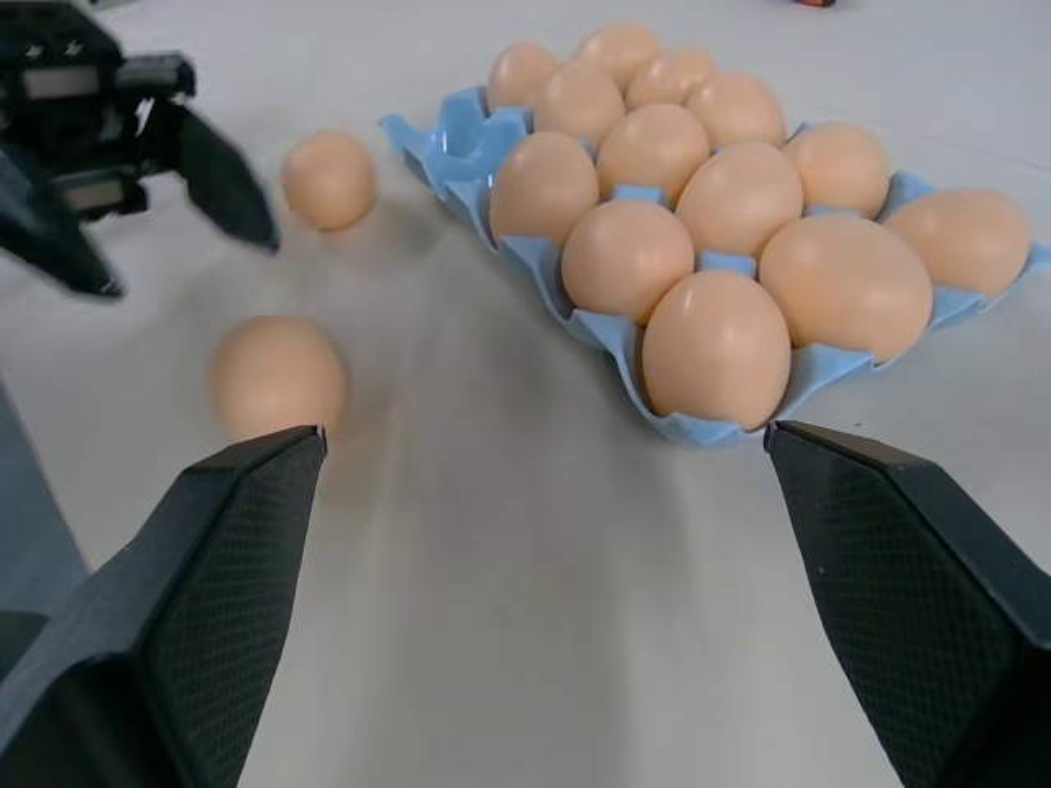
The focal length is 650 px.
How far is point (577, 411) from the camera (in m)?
0.212
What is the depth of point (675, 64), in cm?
27.6
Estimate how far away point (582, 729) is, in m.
0.145
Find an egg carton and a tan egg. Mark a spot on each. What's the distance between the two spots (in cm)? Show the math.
Egg carton: pixel (457, 155), depth ≈ 30.0 cm
Tan egg: pixel (969, 233), depth ≈ 19.2 cm
Offset across the image ≈ 17.5 cm
Depth offset = 30.0 − 19.2 = 10.8 cm
Total distance = √(offset across the image² + depth offset²) = √(17.5² + 10.8²) = 20.6 cm
